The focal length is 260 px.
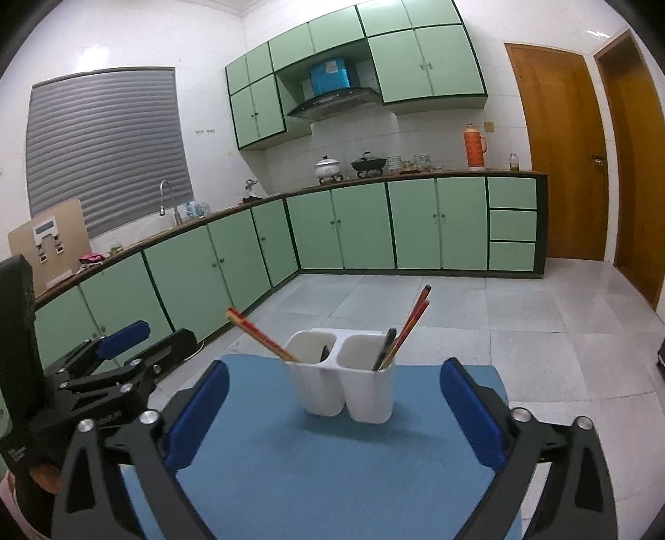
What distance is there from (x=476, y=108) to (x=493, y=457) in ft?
8.183

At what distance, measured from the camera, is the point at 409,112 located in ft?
6.478

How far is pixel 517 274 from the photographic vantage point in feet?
5.267

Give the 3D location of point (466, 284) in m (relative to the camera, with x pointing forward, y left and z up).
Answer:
(1.718, -0.965, -0.096)

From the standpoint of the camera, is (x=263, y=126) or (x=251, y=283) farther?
(x=263, y=126)

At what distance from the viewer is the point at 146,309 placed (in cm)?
120.7

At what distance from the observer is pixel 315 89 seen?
77.98 inches

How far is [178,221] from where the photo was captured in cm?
177.7

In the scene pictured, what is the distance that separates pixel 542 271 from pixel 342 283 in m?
1.617

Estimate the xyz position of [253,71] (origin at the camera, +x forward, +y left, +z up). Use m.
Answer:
(1.974, 0.784, 1.992)

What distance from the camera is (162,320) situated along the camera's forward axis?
129.5cm

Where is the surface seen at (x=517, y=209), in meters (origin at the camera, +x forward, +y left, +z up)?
(1.448, -1.270, 0.438)

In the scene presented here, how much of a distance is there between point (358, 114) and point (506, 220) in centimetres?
164.2

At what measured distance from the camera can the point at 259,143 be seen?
2.383 m

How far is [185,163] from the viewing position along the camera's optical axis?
1.907 metres

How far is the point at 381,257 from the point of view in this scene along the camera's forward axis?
2.107 metres

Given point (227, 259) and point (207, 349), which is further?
point (227, 259)

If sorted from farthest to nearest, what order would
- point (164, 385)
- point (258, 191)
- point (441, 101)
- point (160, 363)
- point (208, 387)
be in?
point (258, 191)
point (441, 101)
point (164, 385)
point (160, 363)
point (208, 387)

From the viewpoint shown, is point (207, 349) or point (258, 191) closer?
point (207, 349)

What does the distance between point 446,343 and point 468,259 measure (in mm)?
842

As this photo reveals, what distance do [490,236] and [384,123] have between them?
138.7 centimetres

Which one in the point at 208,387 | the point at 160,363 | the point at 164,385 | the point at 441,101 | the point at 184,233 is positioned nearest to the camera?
the point at 208,387

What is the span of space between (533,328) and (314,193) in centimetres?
188.8
